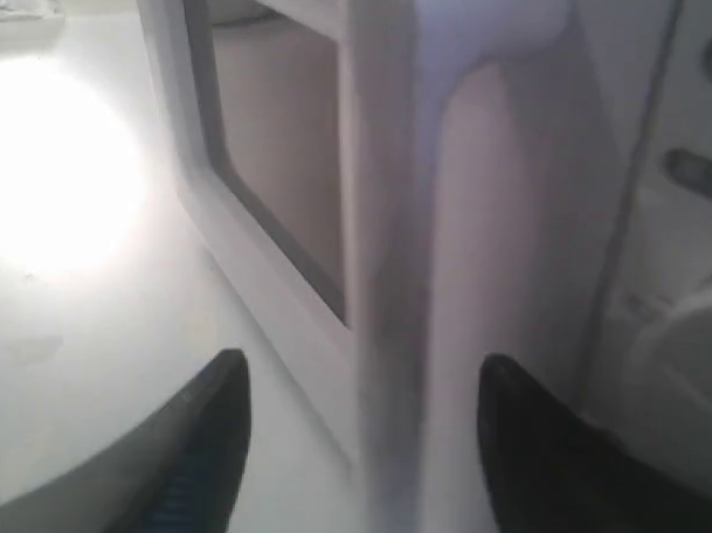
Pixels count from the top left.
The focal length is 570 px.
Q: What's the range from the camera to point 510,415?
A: Depth: 3.7 inches.
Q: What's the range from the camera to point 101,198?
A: Depth: 17.9 inches.
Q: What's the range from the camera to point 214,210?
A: Depth: 13.7 inches.
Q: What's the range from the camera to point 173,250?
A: Depth: 16.1 inches.
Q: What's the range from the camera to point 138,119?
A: Depth: 22.6 inches.
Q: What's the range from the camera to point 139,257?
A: Depth: 15.7 inches.
